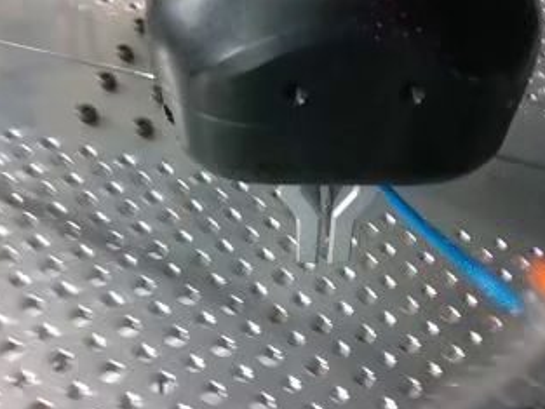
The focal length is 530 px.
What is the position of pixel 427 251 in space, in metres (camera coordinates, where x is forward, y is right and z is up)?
(0.267, 0.079, -0.024)

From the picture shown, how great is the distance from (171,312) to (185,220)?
0.050m

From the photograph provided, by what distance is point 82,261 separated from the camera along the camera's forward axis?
0.776 feet

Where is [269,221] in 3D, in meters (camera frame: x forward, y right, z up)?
(0.266, -0.002, -0.009)

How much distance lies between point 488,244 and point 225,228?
0.452ft

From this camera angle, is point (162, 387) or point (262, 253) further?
point (262, 253)

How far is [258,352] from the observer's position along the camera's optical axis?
22.0 centimetres

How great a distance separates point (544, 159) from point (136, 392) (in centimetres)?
27.2

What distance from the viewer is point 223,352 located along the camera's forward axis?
218 mm

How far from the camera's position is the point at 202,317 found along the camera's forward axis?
8.94 inches

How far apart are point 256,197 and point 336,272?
58 millimetres

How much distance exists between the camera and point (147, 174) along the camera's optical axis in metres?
0.274

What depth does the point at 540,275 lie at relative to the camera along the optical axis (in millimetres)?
267

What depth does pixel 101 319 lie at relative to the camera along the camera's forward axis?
22.1 cm

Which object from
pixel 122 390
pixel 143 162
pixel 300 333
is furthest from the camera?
pixel 143 162

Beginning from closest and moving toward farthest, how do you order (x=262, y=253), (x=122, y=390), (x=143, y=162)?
(x=122, y=390) < (x=262, y=253) < (x=143, y=162)

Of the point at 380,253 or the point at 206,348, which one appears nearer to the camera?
the point at 206,348

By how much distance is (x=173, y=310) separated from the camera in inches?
8.95

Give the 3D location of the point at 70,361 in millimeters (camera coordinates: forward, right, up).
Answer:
(208, -79, -61)

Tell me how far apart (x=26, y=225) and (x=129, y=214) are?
45 mm

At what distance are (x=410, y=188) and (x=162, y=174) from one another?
0.137 m

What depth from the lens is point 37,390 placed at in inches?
7.84

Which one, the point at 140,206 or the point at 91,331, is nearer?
the point at 91,331
